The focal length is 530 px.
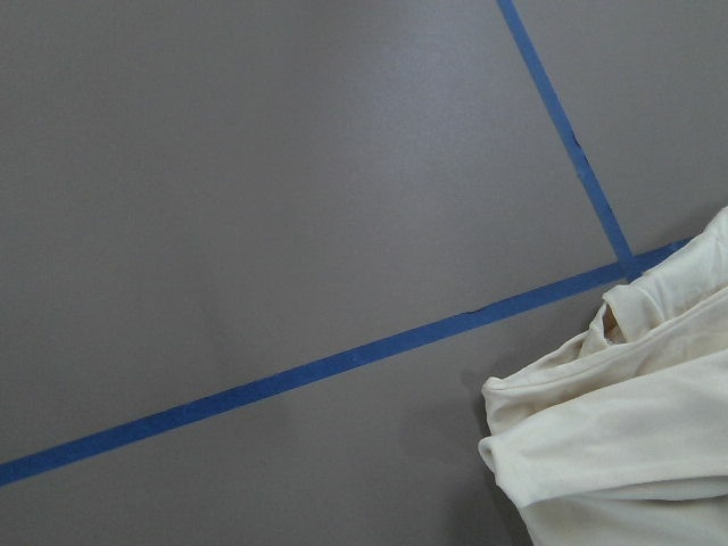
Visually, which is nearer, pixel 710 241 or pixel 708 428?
pixel 708 428

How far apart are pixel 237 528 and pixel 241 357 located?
82mm

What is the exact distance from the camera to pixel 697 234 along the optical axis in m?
0.315

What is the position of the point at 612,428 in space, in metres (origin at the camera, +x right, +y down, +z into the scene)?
(0.121, 0.074, 0.258)

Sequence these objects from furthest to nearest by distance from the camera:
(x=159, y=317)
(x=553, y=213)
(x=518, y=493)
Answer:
1. (x=553, y=213)
2. (x=159, y=317)
3. (x=518, y=493)

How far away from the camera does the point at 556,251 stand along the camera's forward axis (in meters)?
0.303

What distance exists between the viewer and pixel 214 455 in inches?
10.33

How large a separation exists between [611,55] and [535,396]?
0.225 m

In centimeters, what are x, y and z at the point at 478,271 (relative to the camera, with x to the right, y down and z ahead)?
(6.4, -0.3, 29.6)

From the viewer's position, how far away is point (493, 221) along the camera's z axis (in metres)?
0.304

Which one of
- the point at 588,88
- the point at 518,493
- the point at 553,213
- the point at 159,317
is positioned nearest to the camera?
the point at 518,493

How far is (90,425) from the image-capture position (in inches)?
10.27

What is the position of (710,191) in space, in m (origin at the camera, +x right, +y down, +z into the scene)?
(0.211, -0.052, 0.322)

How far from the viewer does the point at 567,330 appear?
29.3cm

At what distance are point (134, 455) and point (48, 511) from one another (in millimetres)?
46

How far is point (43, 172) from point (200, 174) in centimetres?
8.5

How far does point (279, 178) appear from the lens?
0.300 metres

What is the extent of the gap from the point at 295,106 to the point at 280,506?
21.9 centimetres

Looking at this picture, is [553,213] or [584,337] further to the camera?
[553,213]

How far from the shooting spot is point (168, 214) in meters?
0.290

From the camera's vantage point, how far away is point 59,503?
251 mm

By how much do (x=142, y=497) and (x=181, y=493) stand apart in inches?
0.72
